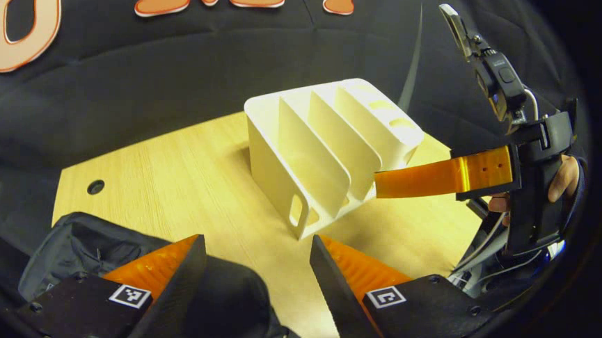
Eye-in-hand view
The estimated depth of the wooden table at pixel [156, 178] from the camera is 44.8 centimetres.
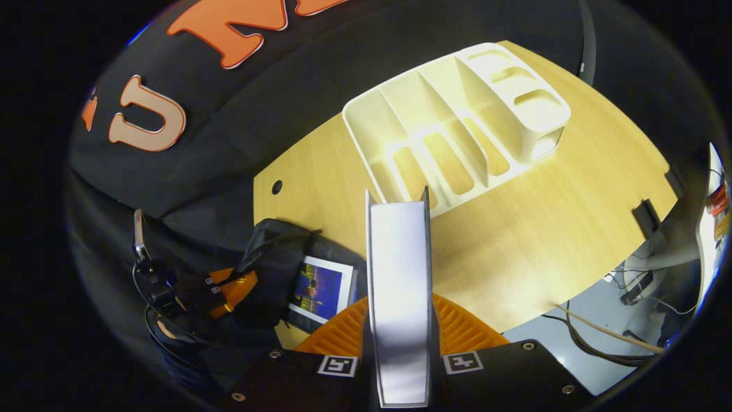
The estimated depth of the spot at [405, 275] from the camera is 11.6 centimetres.
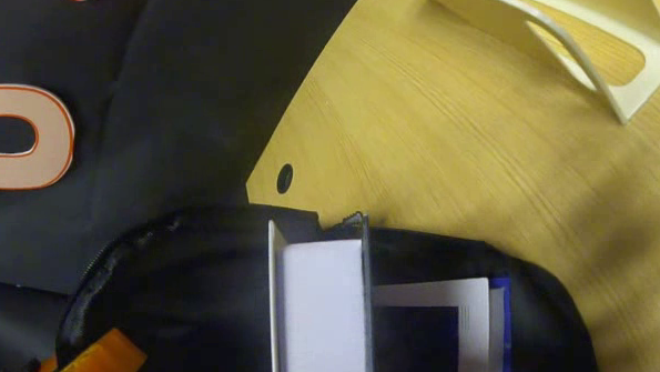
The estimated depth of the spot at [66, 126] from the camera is 47.6 centimetres.
